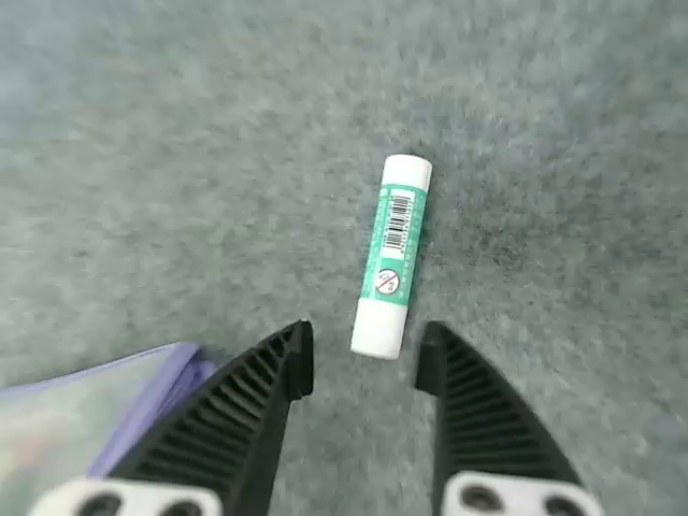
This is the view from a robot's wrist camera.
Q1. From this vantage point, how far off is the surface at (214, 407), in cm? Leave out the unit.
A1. 10

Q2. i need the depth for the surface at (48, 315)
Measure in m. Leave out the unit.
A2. 0.25

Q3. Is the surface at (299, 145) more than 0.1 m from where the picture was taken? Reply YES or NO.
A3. YES

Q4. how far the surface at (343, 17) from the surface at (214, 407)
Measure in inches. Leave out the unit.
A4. 9

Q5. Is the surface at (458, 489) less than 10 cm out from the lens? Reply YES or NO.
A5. YES

